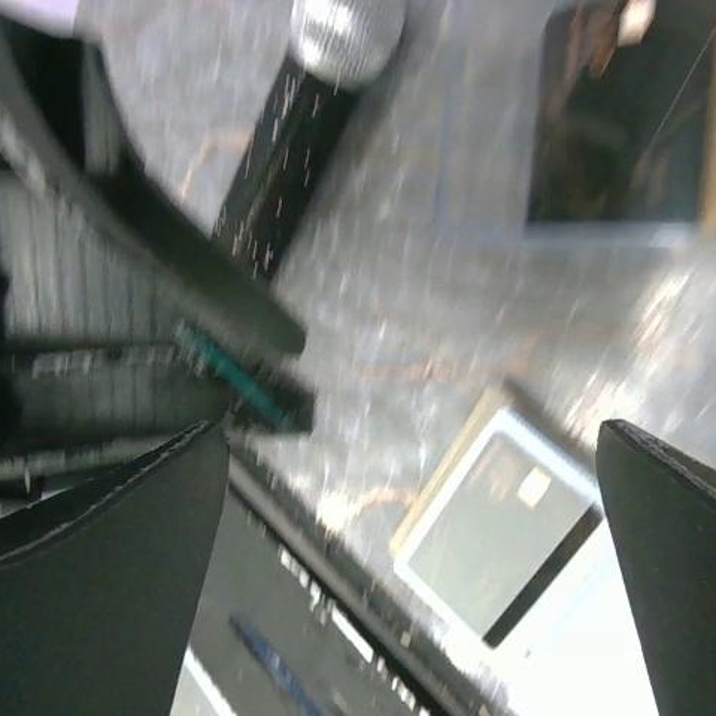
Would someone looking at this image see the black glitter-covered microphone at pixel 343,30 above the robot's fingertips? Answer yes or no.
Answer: Yes.
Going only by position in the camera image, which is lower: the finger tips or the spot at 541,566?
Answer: The spot at 541,566 is lower in the camera image.
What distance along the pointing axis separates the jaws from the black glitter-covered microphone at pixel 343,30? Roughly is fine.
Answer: Around 20 cm to go.
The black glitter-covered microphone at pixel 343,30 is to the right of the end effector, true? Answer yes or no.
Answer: No.
